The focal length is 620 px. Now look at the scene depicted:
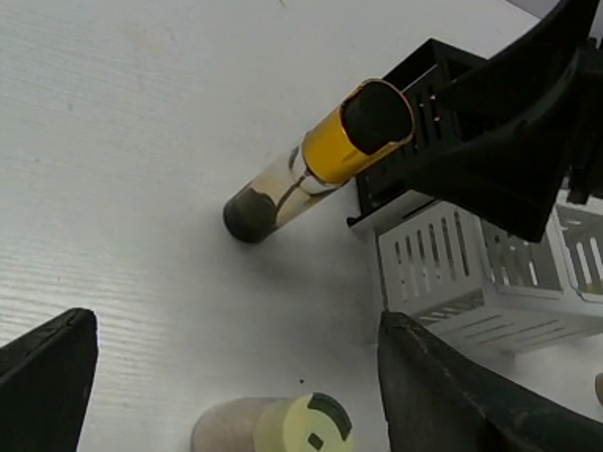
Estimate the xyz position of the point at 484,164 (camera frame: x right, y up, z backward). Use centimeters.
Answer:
(9.4, 3.2, -32.7)

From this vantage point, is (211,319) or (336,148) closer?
(336,148)

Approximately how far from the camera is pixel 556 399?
619mm

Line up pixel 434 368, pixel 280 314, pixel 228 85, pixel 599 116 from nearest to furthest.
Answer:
pixel 434 368, pixel 599 116, pixel 280 314, pixel 228 85

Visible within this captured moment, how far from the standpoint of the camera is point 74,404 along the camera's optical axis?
0.13 m

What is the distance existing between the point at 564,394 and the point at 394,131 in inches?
16.05

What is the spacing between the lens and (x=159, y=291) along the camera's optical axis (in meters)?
0.43

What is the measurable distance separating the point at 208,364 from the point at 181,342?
25 millimetres

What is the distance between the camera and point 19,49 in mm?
440

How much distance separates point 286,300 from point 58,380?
0.37m

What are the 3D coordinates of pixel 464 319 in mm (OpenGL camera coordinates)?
(117, -68, -451)

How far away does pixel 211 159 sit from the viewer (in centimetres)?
49.8

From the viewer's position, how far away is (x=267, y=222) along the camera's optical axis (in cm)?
45.9

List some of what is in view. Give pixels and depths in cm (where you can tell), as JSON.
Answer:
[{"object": "box", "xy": [504, 270]}, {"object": "cream bottle", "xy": [277, 441], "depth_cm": 32.7}, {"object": "tall bottle", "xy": [316, 168], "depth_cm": 39.3}]

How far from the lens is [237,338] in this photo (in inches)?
17.76

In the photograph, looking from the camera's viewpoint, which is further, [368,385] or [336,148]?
[368,385]

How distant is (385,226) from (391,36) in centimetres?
25.6

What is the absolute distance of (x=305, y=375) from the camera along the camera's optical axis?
471 mm
